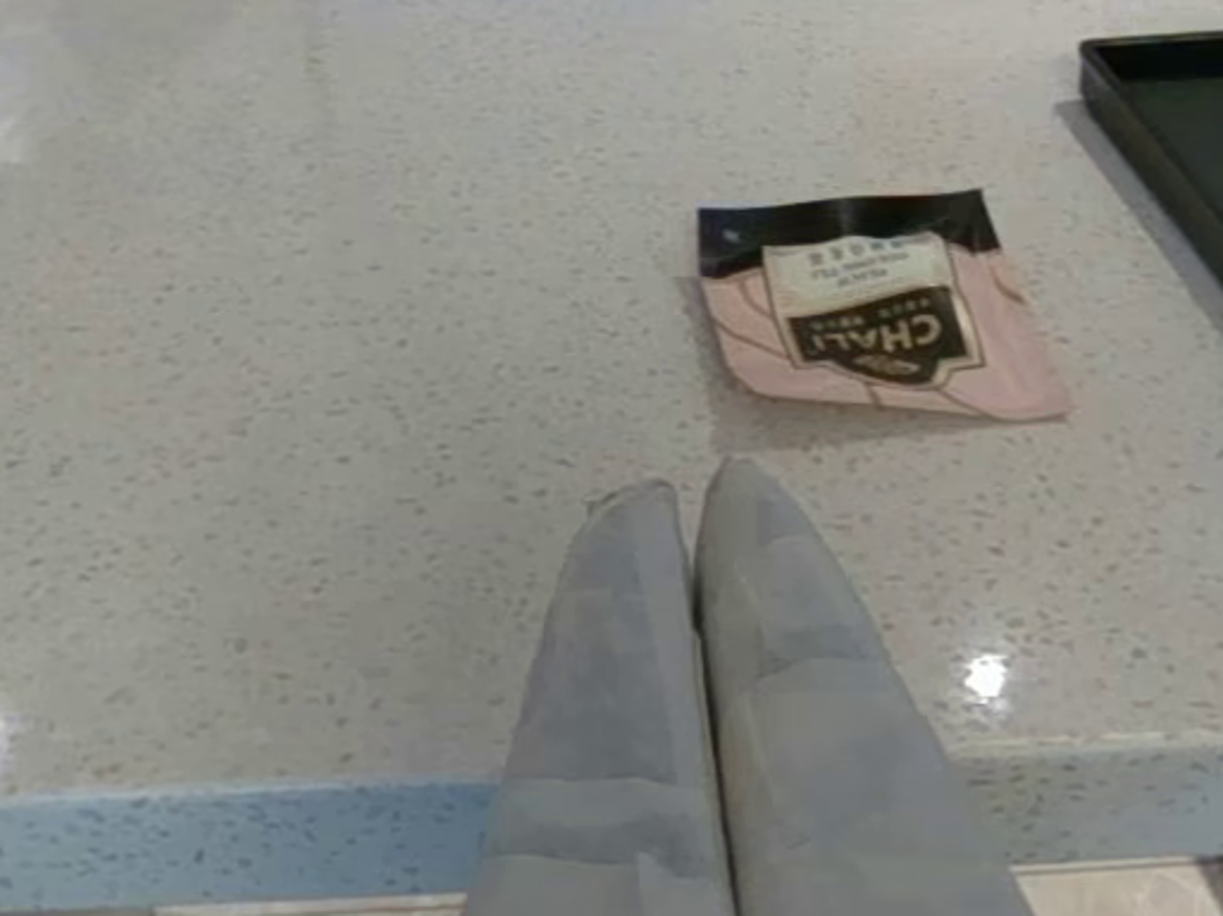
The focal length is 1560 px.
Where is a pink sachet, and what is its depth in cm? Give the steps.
Location: (866, 306)
Edge pixels: (715, 321), (1026, 303)
Size in the image = sqrt((1026 - 715)^2 + (321 - 303)^2) = 312 px
Actual size ≈ 8.7 cm
Depth = focal length * actual size / size in the image = 1560 * 8.7 / 312 = 43.5 cm
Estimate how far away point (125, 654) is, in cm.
35.3
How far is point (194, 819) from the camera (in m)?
0.328
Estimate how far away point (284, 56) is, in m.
0.560
